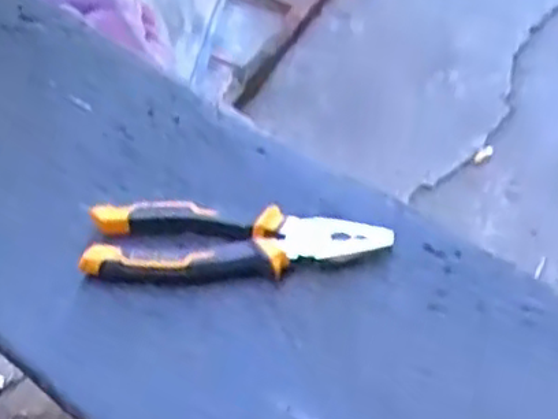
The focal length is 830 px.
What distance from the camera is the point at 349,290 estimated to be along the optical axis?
531mm

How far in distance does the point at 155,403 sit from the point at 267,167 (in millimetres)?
193

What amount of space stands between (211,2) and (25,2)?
0.53 m

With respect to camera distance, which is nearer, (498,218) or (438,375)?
(438,375)

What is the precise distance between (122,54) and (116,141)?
0.10 m

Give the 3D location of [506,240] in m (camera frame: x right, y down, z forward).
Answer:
(0.278, 0.038, 1.037)

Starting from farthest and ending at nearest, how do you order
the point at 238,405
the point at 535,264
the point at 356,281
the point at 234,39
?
the point at 234,39 > the point at 535,264 > the point at 356,281 > the point at 238,405

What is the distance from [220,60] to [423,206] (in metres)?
0.36

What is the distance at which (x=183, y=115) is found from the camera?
625 mm

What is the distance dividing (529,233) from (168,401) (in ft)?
2.22

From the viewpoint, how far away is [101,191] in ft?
1.90

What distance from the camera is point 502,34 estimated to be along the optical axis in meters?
1.25

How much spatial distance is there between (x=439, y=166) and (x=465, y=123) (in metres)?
0.08

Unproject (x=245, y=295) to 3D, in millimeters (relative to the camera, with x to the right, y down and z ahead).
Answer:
(-21, 55, 527)

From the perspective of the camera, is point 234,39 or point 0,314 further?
point 234,39

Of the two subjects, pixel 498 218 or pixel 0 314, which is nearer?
pixel 0 314

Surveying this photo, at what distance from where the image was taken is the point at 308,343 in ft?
1.68

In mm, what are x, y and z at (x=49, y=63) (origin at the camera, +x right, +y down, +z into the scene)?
(-185, -118, 663)

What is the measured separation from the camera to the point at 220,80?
46.96 inches

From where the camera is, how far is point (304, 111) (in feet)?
3.88

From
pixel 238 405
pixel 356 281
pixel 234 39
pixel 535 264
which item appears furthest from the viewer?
pixel 234 39

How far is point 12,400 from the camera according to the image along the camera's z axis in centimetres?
91.4

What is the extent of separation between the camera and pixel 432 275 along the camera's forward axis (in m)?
0.54
